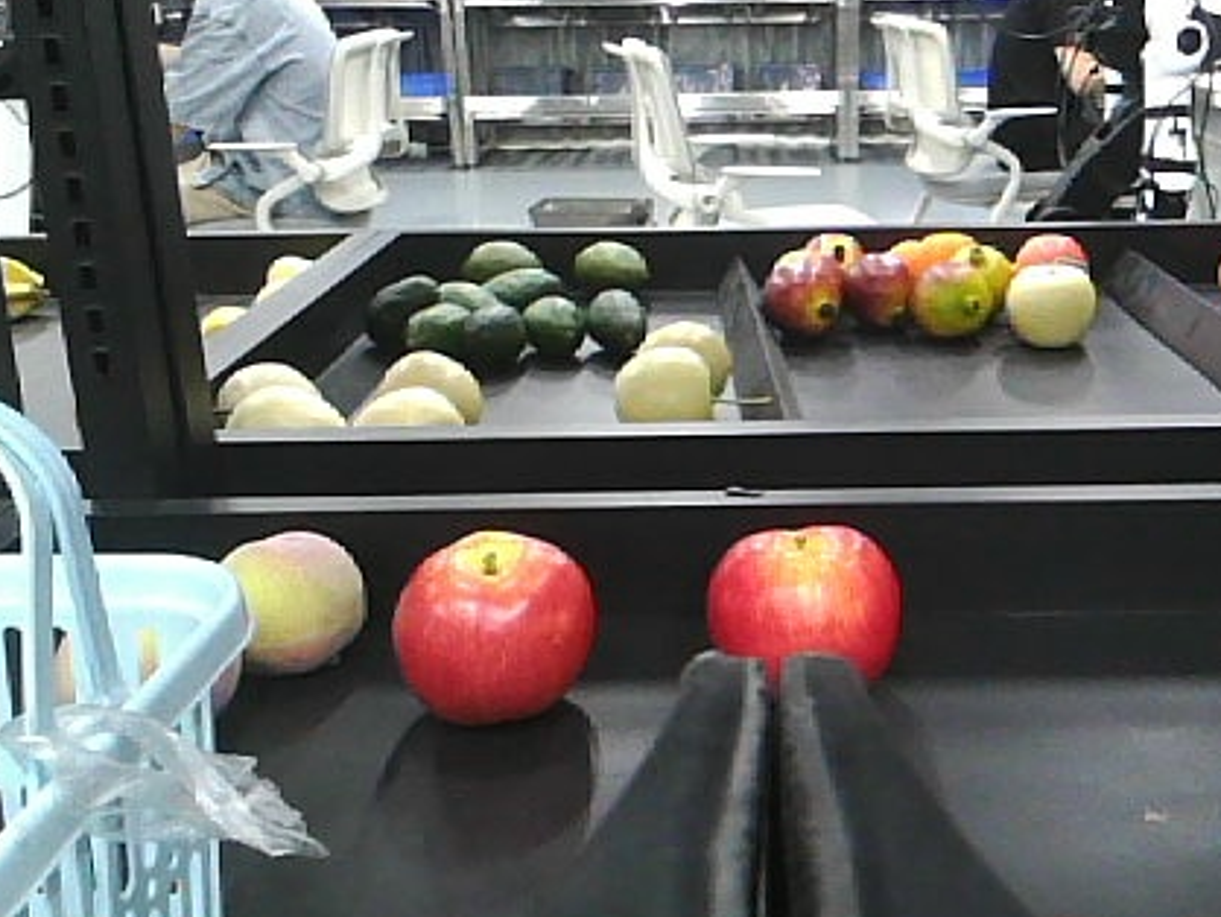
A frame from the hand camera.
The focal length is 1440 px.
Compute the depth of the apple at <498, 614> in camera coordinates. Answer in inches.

26.9

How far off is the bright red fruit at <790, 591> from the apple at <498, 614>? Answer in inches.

5.5

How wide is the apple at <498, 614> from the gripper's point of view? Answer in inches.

3.8

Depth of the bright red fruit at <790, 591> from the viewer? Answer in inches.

27.4

